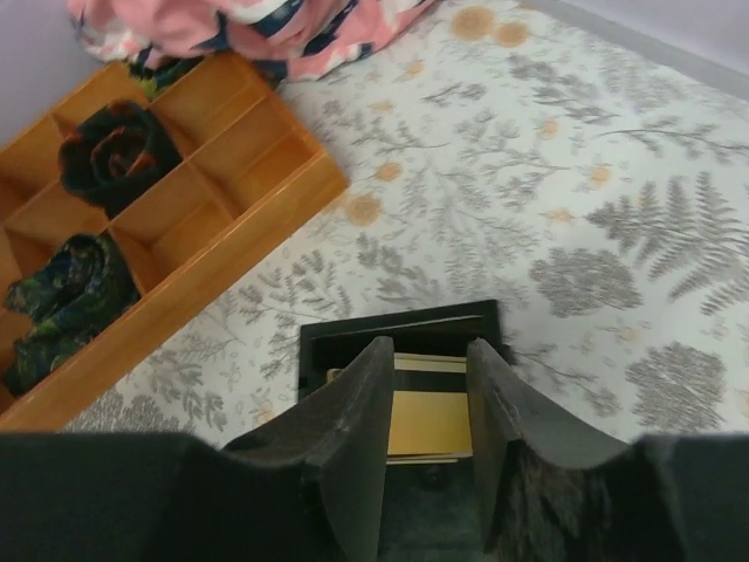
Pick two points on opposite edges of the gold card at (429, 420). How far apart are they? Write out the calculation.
Actual size ≈ 6.1 cm
Edge pixels: (429, 356), (429, 461)
Size in the image = 461 - 356 = 105 px
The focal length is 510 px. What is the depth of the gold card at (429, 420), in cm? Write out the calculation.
Depth = focal length * actual size / size in the image = 510 * 6.1 / 105 = 29.6 cm
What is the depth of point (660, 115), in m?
0.379
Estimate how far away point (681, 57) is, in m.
0.389
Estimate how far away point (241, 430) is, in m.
0.371
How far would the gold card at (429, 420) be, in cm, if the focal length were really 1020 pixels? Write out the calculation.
Depth = focal length * actual size / size in the image = 1020 * 6.1 / 105 = 59.3 cm
